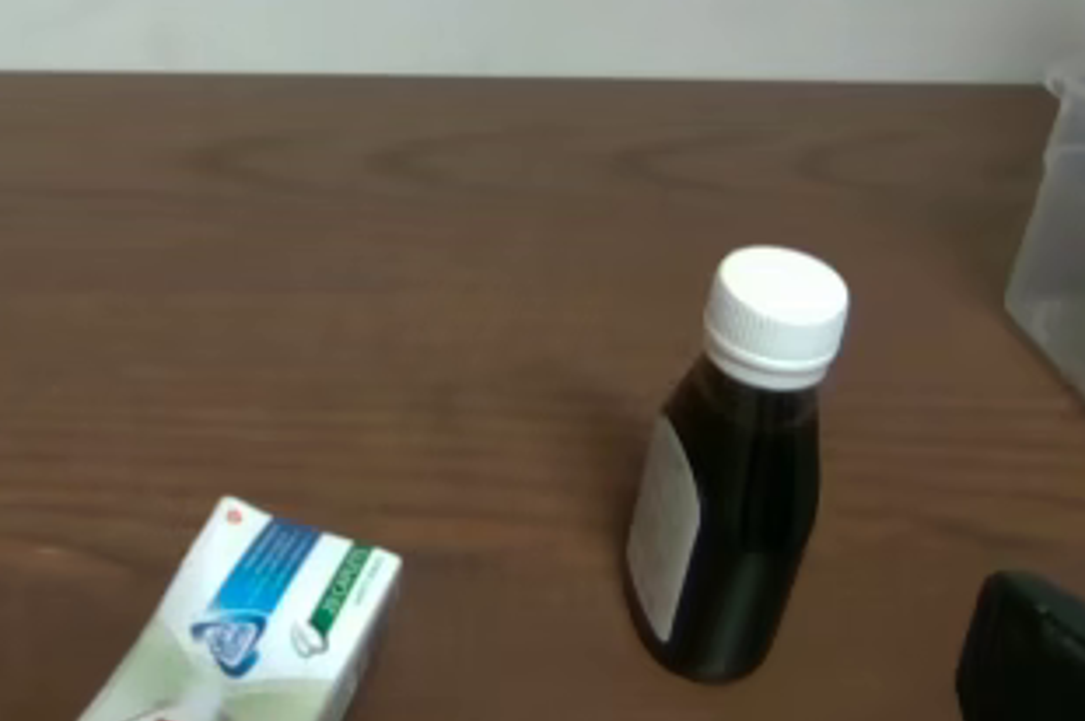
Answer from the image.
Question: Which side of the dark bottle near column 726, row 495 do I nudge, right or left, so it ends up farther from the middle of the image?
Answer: Left.

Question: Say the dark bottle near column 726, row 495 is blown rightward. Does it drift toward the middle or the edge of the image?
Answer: The edge.

